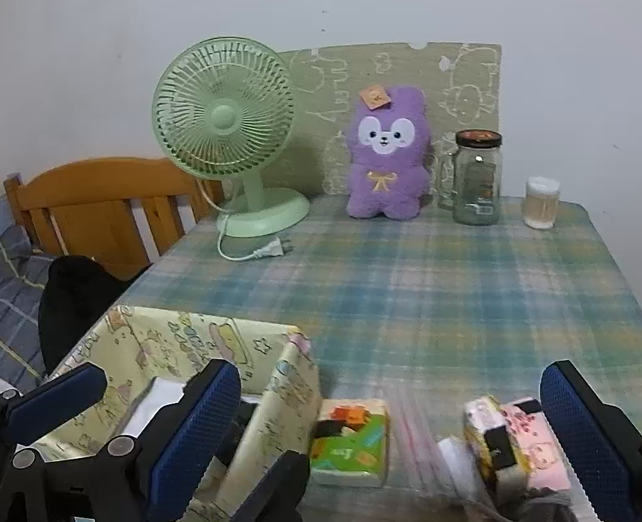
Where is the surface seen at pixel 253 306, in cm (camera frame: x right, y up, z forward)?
(-8.4, -5.5, 47.6)

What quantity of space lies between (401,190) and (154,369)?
1.415 feet

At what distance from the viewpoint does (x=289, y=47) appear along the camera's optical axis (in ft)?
2.038

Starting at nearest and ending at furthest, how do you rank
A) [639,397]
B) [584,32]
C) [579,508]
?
[579,508] → [639,397] → [584,32]

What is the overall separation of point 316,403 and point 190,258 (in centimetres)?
38.7

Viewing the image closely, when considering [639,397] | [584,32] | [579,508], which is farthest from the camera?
[584,32]

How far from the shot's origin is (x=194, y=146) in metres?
0.525

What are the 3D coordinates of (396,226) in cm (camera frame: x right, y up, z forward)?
(11.7, 5.4, 59.7)

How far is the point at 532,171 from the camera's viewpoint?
23.81 inches

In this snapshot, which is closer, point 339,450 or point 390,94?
point 339,450

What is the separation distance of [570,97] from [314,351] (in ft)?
1.868

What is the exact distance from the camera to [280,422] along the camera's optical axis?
233 mm

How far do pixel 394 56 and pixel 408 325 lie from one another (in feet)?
1.468

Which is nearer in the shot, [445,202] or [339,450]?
[339,450]

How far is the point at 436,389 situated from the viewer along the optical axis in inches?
12.81

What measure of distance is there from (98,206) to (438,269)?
892mm

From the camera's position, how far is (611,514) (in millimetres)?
53

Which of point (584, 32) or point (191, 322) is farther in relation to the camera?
point (584, 32)

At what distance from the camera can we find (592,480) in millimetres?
64

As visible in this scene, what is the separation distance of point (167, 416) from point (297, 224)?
0.574 metres

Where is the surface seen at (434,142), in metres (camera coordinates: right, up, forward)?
(0.193, 0.206, 0.636)

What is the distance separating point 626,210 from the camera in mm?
569

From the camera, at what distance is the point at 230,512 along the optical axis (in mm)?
168
